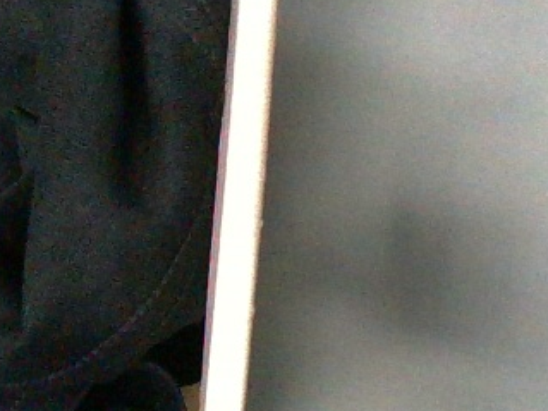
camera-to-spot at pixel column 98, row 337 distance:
0.13 meters
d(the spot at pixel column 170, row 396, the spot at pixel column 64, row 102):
0.09 meters
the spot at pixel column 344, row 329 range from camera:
0.28 meters
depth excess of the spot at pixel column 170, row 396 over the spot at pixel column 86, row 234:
0.06 meters
